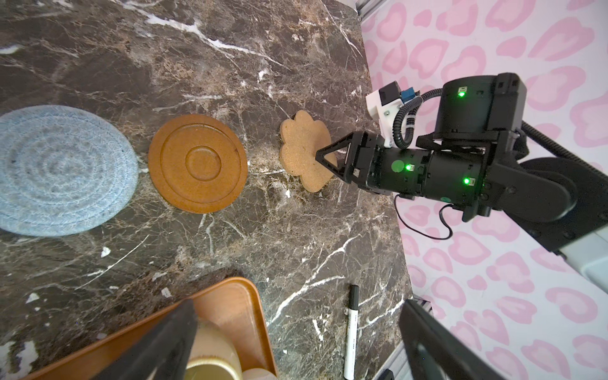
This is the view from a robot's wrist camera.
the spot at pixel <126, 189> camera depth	21.0cm
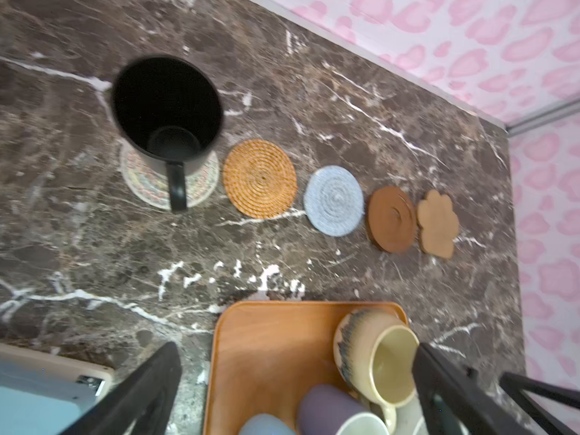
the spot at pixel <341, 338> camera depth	31.3cm
